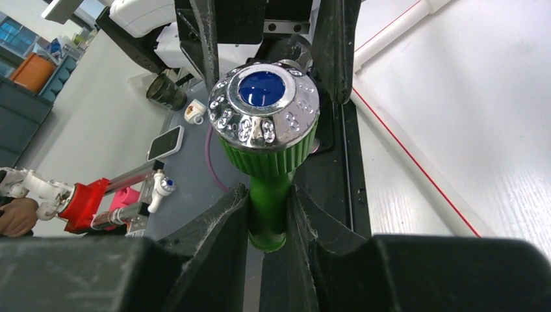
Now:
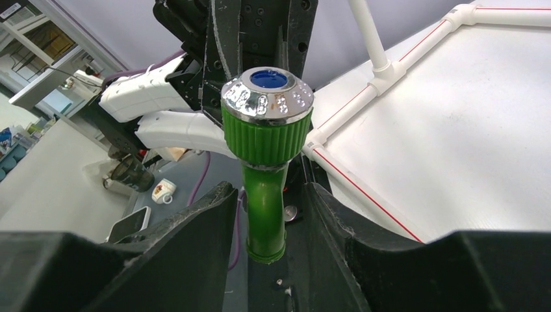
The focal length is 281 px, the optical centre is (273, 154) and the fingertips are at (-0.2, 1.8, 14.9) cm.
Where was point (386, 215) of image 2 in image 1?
[411, 161]
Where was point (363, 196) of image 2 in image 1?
[389, 137]
